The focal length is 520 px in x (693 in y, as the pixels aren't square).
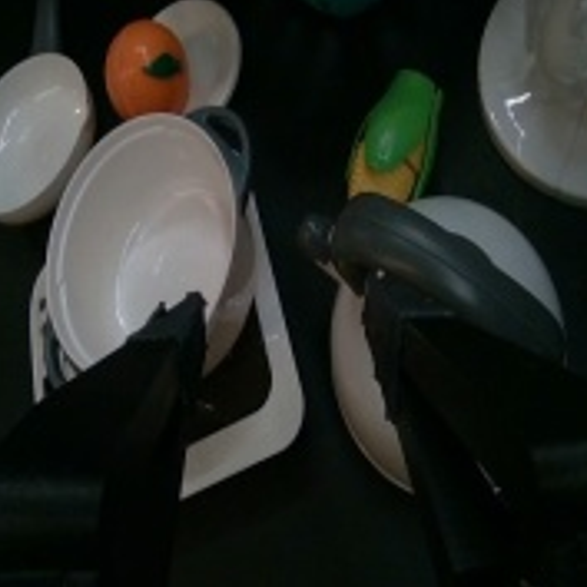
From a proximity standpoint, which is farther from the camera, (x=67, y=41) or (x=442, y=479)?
(x=67, y=41)

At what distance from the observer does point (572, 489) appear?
0.246ft

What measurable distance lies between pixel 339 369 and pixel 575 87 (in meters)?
0.169

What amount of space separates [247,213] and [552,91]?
0.617 ft

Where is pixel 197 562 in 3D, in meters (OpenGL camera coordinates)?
(-0.059, -0.124, -0.324)

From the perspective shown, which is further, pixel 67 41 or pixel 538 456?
pixel 67 41

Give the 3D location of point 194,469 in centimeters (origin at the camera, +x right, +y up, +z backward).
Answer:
(-5.8, -7.7, -30.5)

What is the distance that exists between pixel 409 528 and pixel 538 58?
20.4 cm

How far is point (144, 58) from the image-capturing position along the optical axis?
1.222 feet

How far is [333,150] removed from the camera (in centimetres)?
36.7

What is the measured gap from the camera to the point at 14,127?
1.473ft

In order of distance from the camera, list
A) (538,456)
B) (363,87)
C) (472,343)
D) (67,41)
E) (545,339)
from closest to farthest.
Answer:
(538,456) < (472,343) < (545,339) < (363,87) < (67,41)

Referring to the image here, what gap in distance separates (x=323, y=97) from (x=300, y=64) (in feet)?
0.104

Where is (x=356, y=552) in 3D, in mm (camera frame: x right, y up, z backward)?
(35, -108, -301)

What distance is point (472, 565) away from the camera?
106mm

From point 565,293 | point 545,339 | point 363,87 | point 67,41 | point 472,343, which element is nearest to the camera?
point 472,343

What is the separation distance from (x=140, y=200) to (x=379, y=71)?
0.182m

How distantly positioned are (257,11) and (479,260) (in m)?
0.285

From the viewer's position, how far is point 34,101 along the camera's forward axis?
1.476ft

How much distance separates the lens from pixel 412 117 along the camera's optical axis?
312 mm

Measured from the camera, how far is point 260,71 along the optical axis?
1.322 ft

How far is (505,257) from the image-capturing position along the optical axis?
25.5cm

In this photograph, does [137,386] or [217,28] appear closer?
[137,386]
